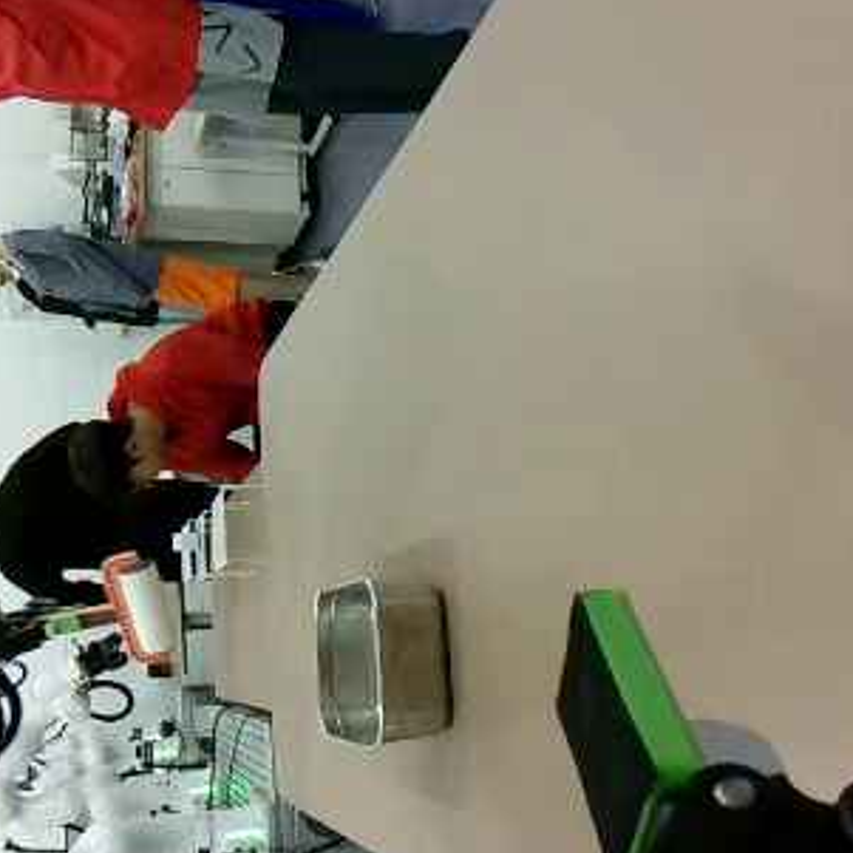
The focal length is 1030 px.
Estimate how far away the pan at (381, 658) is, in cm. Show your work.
Physical span ≈ 12.0 cm
Edge pixels: (378, 578), (388, 745)
Span in pixels = √((388 − 378)² + (745 − 578)²) = 167 px
Depth = focal length × physical span / span in pixels = 1030 × 12.0 / 167 = 74.0 cm
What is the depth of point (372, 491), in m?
0.89
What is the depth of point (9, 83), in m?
2.64
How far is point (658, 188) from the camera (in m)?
0.47
